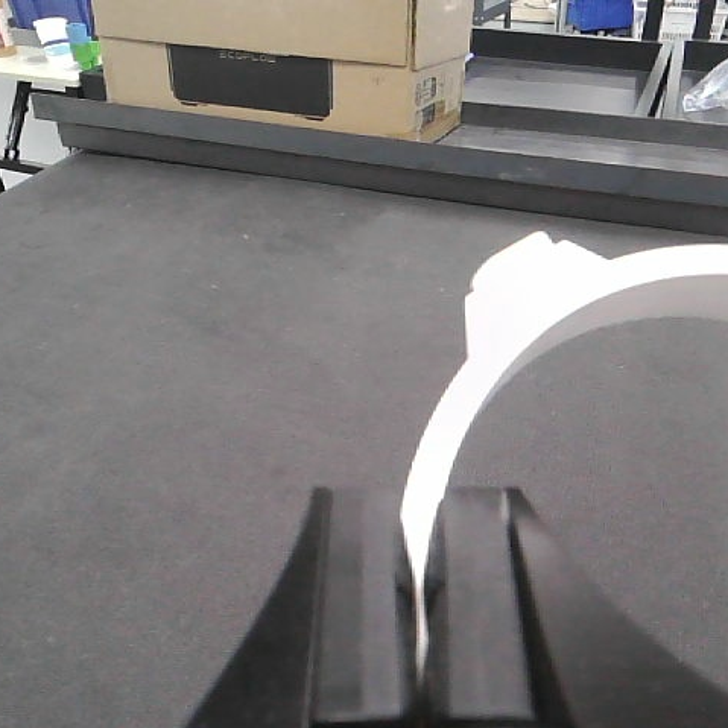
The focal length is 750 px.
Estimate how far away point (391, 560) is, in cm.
9.2
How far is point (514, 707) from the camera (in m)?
0.07
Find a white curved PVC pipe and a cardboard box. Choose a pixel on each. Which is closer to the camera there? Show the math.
White curved PVC pipe: at (543, 292), depth ~ 14.0 cm
Cardboard box: at (401, 102), depth ~ 101.7 cm
Depths: 14.0 < 101.7
Closer to the camera: white curved PVC pipe
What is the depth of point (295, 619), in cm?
8.4
